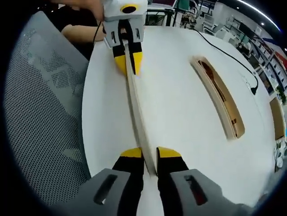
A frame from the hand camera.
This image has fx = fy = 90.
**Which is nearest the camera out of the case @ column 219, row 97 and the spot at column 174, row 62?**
the case @ column 219, row 97

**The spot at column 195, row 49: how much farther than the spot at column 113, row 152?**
0.164 m

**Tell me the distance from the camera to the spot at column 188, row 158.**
0.125 m

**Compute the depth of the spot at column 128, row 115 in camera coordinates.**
0.155 m

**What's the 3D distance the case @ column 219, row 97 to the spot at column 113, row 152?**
0.224 m

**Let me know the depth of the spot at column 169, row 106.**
0.167 m

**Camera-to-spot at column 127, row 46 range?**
0.169 m

